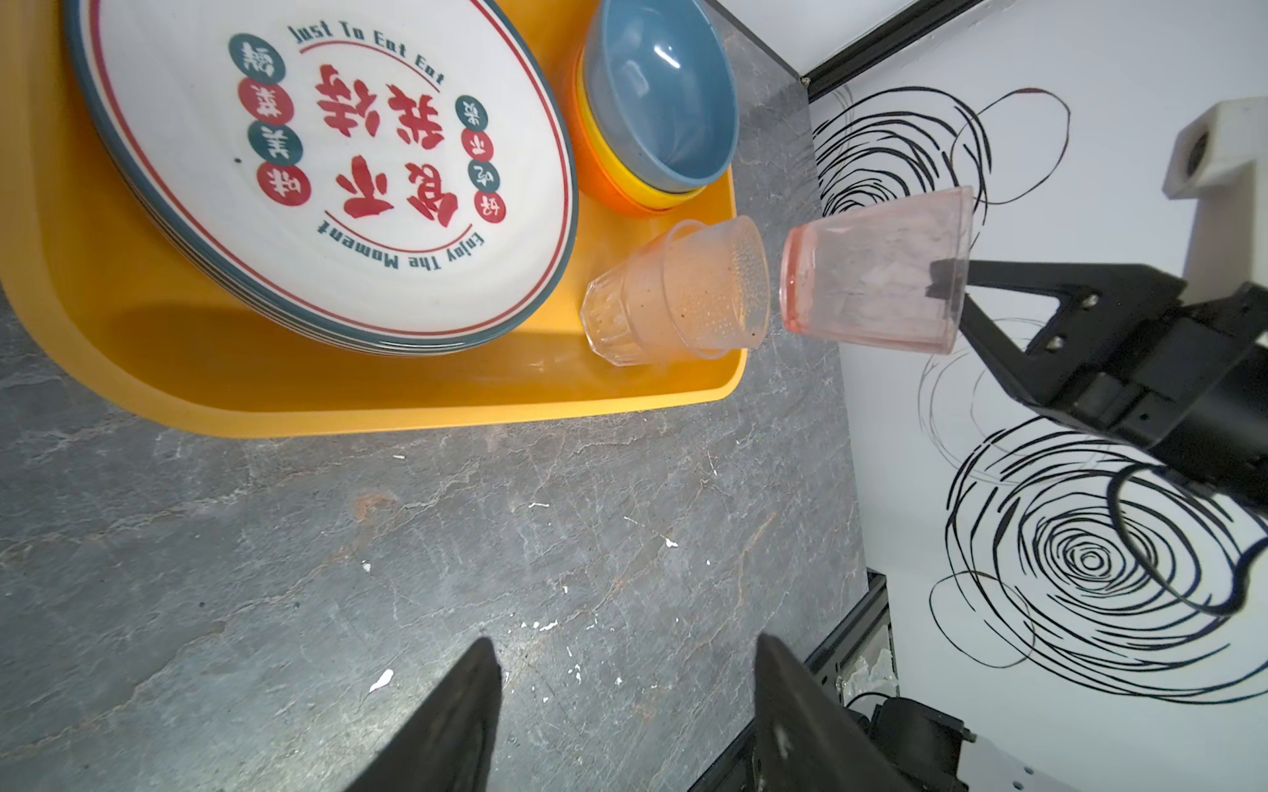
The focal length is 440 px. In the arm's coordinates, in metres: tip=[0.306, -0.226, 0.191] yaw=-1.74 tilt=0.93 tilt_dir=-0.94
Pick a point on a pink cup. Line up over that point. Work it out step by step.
Pink cup: pixel (879, 274)
Where the gripper would land: (377, 551)
Gap right in the image ≈ 0.161 m
Gap up in the image ≈ 0.125 m
Image right, in the arm's axes = (cos(yaw), sin(yaw)) = (cos(-1.74), sin(-1.74)) = (-0.168, -0.986)
Image up, in the arm's axes = (-sin(yaw), cos(yaw)) = (0.986, -0.168)
Move = gap right × image right + gap up × image up = 0.161 × (-0.168, -0.986) + 0.125 × (0.986, -0.168) = (0.096, -0.180) m
Target = tip + move = (0.306, -0.226) + (0.096, -0.180) = (0.402, -0.406) m
Distance to move = √(0.096² + (-0.180)²) = 0.204 m
Lined up already (within 0.02 m)? 0.204 ≥ 0.02, so no
